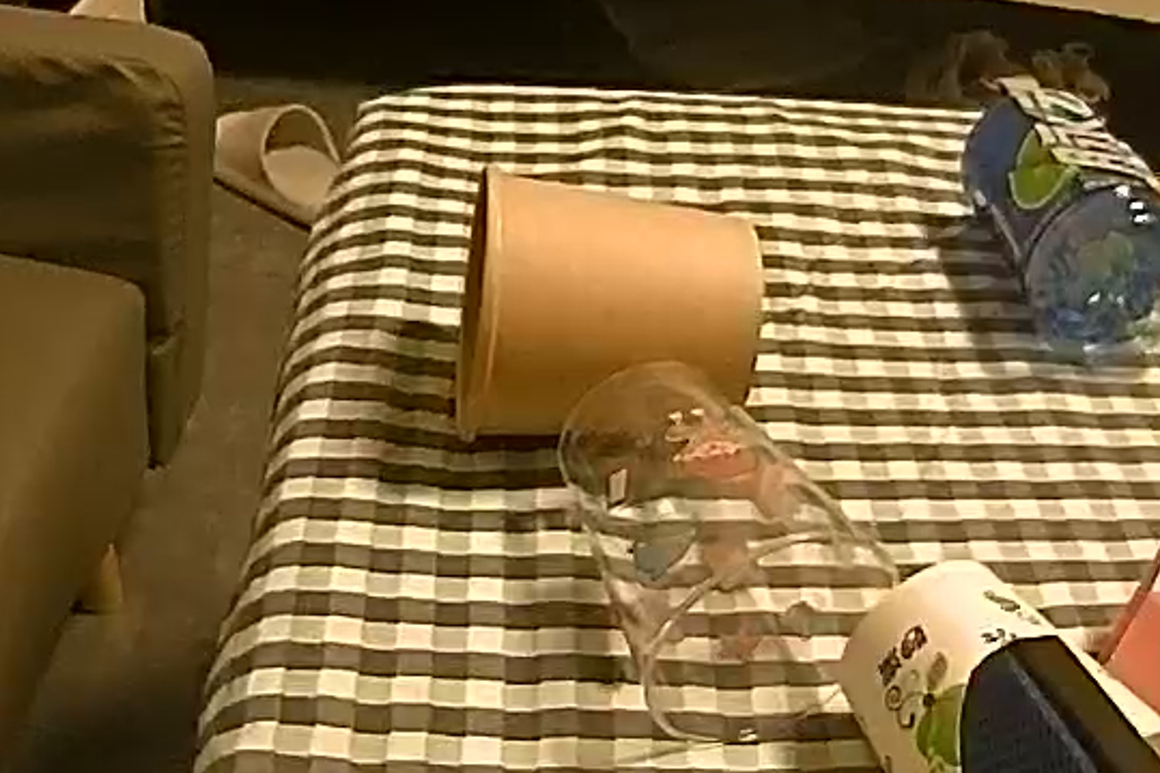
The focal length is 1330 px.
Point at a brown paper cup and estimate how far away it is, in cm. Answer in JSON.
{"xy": [588, 283], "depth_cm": 39.5}
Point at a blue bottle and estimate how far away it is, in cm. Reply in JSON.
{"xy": [1066, 197], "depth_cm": 46.0}
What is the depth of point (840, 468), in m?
0.43
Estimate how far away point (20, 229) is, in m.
0.90
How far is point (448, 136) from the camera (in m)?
0.61
